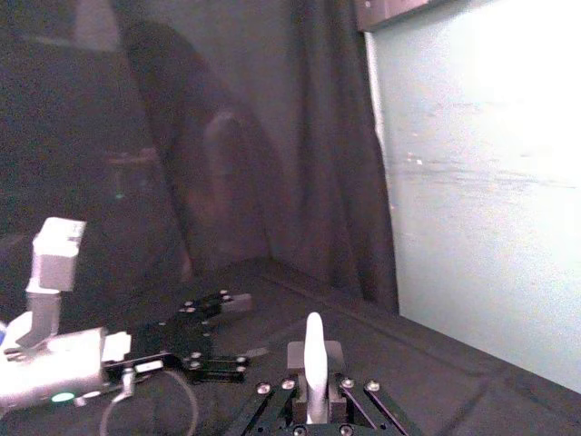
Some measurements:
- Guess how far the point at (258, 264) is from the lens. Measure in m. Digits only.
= 0.852
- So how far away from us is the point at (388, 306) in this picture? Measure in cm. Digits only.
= 93.5
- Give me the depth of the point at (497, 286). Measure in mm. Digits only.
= 725
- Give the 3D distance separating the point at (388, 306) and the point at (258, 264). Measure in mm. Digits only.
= 363
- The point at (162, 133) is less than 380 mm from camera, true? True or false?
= false
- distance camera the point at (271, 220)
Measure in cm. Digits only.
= 88.3
